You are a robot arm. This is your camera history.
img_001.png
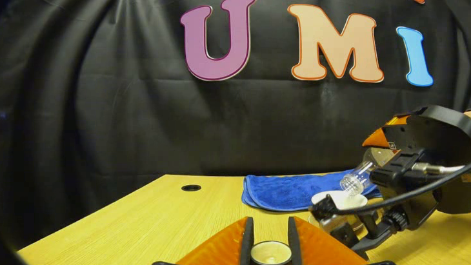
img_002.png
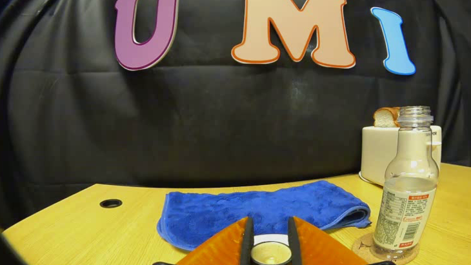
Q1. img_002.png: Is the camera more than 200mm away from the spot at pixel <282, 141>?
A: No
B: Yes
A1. B: Yes

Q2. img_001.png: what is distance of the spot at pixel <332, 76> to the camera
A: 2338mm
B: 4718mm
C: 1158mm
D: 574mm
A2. D: 574mm

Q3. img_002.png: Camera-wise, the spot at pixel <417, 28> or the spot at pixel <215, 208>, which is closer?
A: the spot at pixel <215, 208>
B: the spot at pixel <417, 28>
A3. A: the spot at pixel <215, 208>

